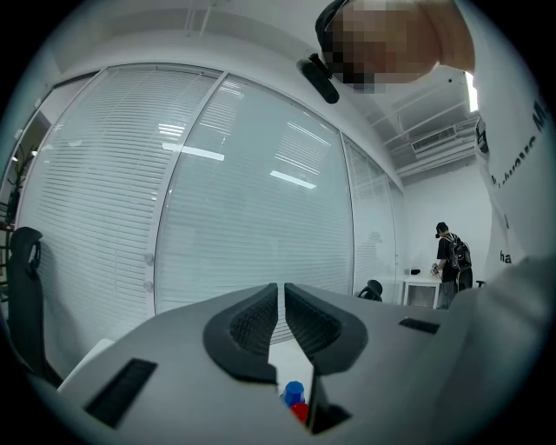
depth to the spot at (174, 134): 401 mm.
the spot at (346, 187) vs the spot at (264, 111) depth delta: 251 mm.
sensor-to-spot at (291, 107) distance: 790 mm.
